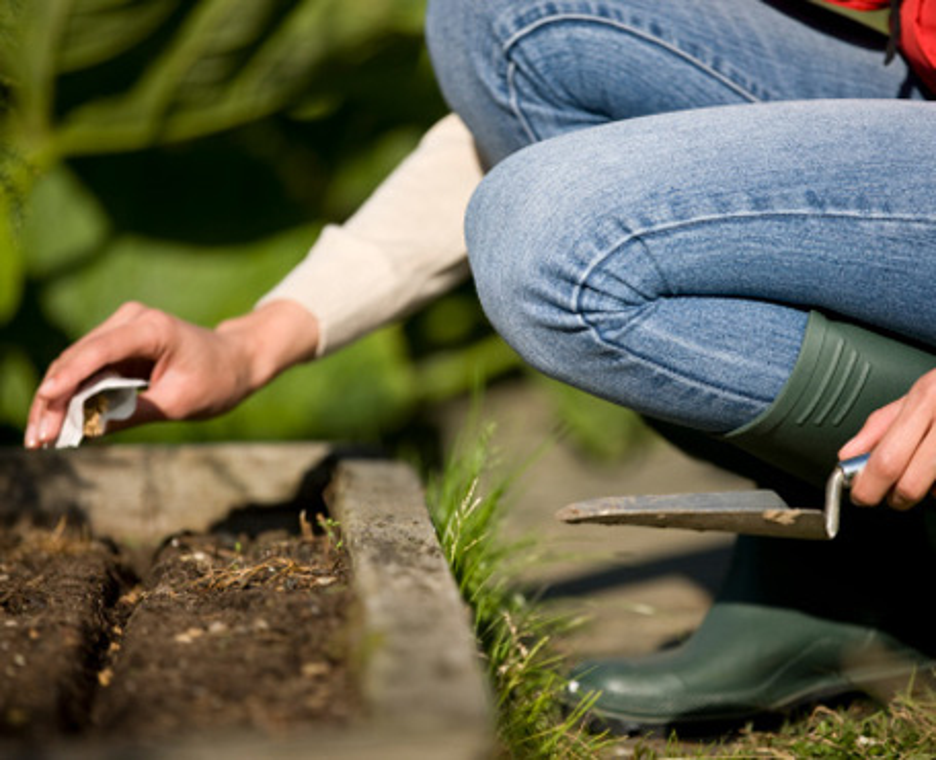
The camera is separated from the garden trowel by 110.2cm.
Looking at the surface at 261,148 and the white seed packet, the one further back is the surface at 261,148.
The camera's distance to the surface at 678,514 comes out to 109.5cm.
